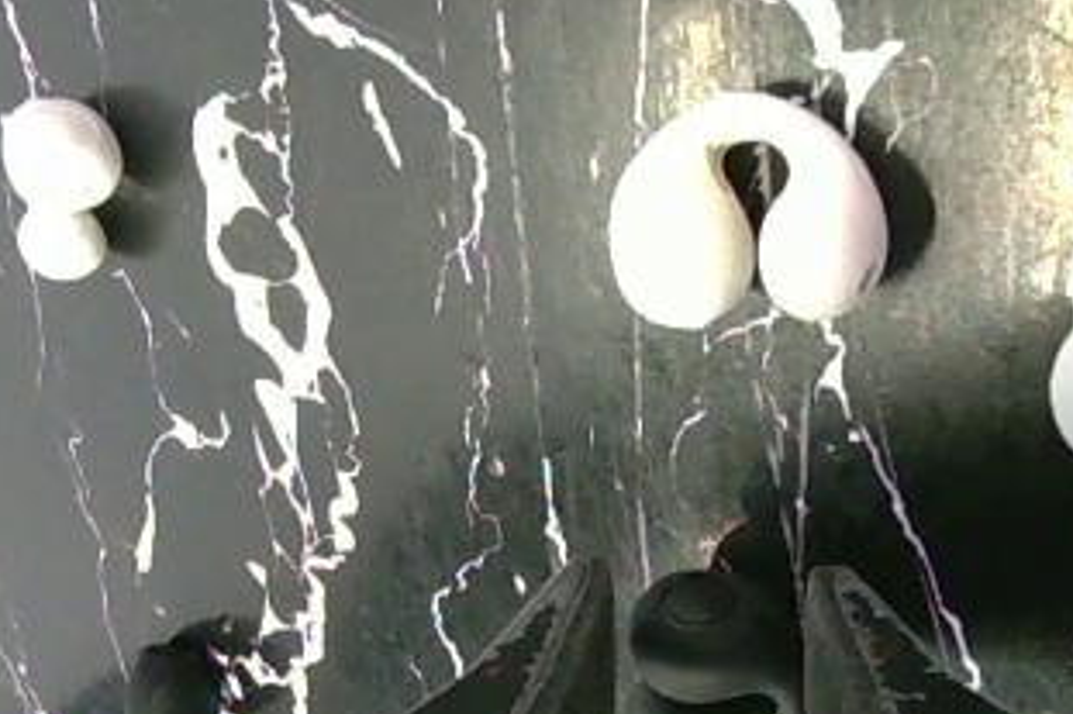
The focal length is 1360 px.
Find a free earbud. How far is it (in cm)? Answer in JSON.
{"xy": [684, 253], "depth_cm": 13.4}
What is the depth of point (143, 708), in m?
0.233
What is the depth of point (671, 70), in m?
0.142
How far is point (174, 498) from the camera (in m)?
0.229
